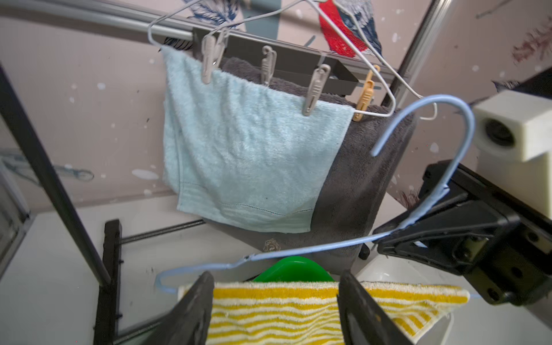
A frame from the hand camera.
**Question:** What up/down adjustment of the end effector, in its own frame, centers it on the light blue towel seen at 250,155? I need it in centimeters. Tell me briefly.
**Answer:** It's 4.0 centimeters down in the gripper's frame.

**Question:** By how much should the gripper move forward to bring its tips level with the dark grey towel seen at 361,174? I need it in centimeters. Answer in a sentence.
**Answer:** The forward distance from the fingertips along the tool axis to the dark grey towel seen at 361,174 is 23.9 centimeters.

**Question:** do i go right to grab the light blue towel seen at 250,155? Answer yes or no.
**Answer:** No.

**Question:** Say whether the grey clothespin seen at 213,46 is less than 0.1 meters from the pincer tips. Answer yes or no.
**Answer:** No.

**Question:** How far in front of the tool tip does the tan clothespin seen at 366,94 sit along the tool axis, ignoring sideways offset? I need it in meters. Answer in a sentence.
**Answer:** Along the tool axis, the tan clothespin seen at 366,94 sits beyond the tool tip by 0.234 meters.

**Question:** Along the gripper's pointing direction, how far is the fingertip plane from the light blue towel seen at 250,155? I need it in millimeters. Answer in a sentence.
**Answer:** Along the tool axis, the light blue towel seen at 250,155 sits beyond the tool tip by 238 millimeters.

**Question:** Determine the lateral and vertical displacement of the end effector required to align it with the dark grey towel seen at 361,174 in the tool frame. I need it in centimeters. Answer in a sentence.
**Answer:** It's 15.3 centimeters right and 7.5 centimeters down in the gripper's frame.

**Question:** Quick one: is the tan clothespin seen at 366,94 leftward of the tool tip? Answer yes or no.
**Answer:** No.

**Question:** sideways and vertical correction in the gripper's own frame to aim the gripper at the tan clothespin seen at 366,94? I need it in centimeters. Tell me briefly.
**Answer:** Shift 13.4 centimeters right and 5.1 centimeters up.

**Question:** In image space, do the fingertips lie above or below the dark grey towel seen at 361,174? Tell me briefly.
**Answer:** The fingertips appear below the dark grey towel seen at 361,174 in the picture.

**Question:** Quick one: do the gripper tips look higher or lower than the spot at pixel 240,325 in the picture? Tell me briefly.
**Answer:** The gripper tips are higher in the picture.

